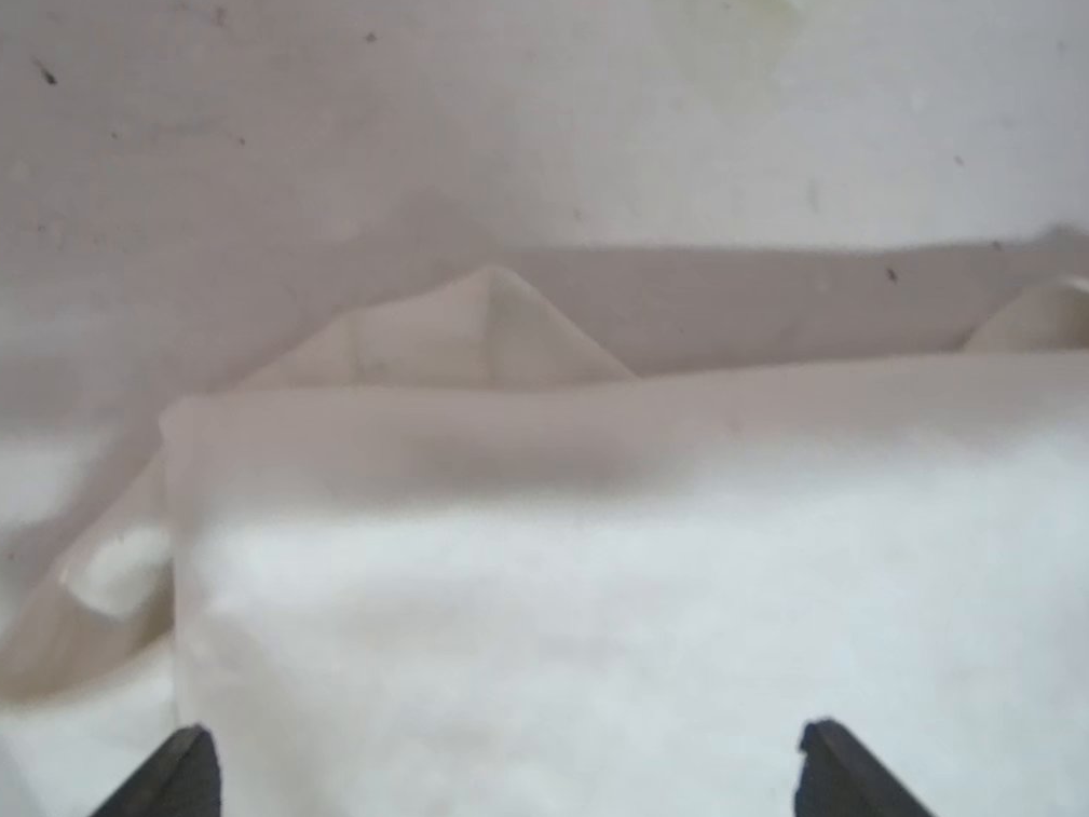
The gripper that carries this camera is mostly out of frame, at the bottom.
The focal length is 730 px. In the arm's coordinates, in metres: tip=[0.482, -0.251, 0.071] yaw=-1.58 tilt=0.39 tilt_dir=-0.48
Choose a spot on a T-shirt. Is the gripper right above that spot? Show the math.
T-shirt: at (736, 688)
Where the gripper would land: (469, 640)
Offset right in the image: about 0.054 m
Offset up in the image: about -0.017 m
Image right, in the arm's axes = (cos(yaw), sin(yaw)) = (cos(-1.58), sin(-1.58)) = (-0.009, -1.000)
Image up, in the arm's axes = (-sin(yaw), cos(yaw)) = (1.000, -0.009)
Move = offset right * image right + offset up * image up = 0.054 * (-0.009, -1.000) + (-0.017) * (1.000, -0.009) = (-0.017, -0.054) m
Target = tip + move = (0.482, -0.251) + (-0.017, -0.054) = (0.465, -0.305) m
Distance to move = sqrt((-0.017)^2 + (-0.054)^2) = 0.057 m
Lined up (within 0.02 m)? 0.057 >= 0.02, so no
